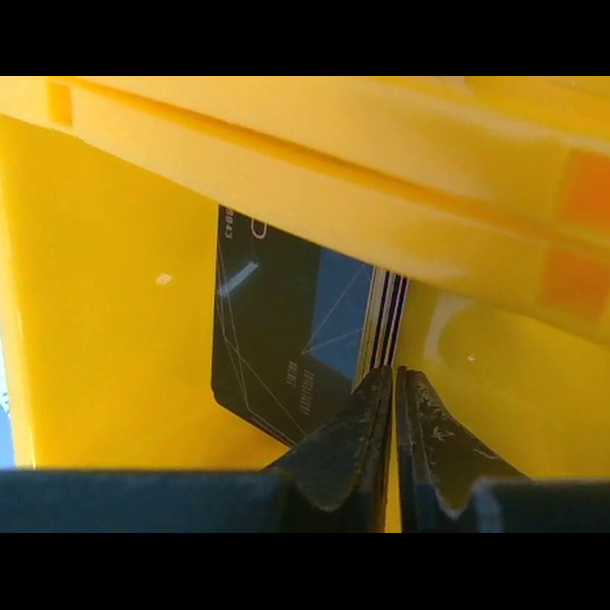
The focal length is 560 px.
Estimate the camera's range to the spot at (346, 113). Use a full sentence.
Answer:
The spot at (346, 113) lies at roughly 6.2 cm from the camera.
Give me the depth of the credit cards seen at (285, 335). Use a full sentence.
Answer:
From the lens, the credit cards seen at (285, 335) are about 16.2 cm away.
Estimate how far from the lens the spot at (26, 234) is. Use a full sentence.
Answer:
The camera sees the spot at (26, 234) at a depth of 12.6 cm.
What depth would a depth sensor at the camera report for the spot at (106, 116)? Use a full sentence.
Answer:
Measured from the camera, the spot at (106, 116) is 9.1 cm away.
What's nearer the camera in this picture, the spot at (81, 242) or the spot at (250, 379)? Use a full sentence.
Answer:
Checking the spot at (81, 242) against the spot at (250, 379), the one with less depth is the spot at (81, 242).
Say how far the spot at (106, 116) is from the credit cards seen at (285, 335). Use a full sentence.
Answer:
The vector from the spot at (106, 116) to the credit cards seen at (285, 335) has a length of 8.4 cm.
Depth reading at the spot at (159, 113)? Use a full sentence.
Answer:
In this image, the depth of the spot at (159, 113) is roughly 8.3 cm.
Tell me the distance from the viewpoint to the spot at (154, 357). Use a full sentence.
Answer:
The photo places the spot at (154, 357) at a depth of 16.6 cm.
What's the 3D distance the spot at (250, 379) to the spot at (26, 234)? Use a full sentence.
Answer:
Measured point to point, the spot at (250, 379) and the spot at (26, 234) are 7.5 cm apart.
